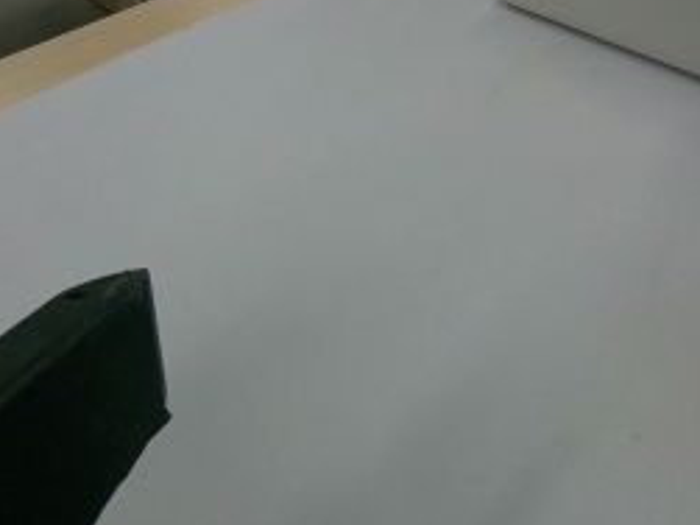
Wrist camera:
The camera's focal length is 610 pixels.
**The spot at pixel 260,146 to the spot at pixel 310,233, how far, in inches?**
Around 2.8 in, point to point.

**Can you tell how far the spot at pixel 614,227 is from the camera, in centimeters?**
I'd estimate 26.6 cm.

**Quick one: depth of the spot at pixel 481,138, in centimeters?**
Maybe 31.4 cm.

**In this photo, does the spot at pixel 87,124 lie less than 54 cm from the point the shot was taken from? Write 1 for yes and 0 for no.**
1

